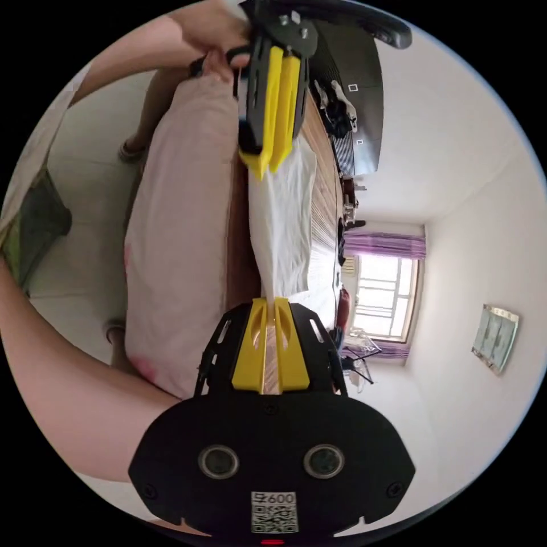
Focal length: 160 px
Between the point at <356, 265> and the point at <375, 199>, the one that comes first in depth is the point at <375, 199>.
Between the point at <358, 299> and the point at <339, 228>, the one that comes first in depth is the point at <339, 228>.
From where the picture was taken, the point at <383, 309> is about 4.71 metres away.
